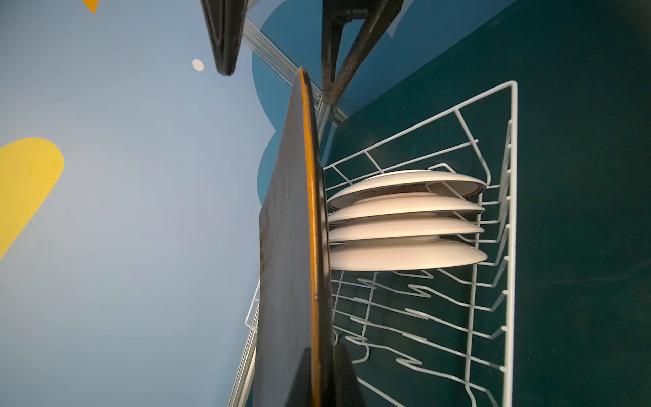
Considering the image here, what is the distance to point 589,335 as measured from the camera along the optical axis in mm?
206

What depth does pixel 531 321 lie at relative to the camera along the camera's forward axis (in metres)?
0.237

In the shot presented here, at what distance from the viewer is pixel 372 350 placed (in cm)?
35.7

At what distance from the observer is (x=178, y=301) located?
45.6 centimetres

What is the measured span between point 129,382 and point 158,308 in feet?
0.387

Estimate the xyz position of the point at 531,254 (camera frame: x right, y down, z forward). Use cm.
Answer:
(23.9, 2.9, 25.8)

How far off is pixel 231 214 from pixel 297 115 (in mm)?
478

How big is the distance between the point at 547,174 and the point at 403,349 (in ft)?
0.901

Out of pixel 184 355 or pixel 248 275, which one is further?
pixel 248 275

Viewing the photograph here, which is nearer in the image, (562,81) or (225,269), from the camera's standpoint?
(562,81)

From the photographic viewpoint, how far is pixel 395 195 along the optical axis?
0.215m

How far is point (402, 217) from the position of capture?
0.676ft

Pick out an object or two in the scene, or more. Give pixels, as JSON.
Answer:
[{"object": "dish rack", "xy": [513, 211]}]

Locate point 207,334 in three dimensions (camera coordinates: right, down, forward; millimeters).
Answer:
(-238, 211, 481)

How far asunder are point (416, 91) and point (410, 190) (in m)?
0.413

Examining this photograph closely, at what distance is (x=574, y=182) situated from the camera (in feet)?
0.834

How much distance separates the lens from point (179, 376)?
1.454 feet

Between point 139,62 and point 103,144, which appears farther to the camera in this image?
point 139,62
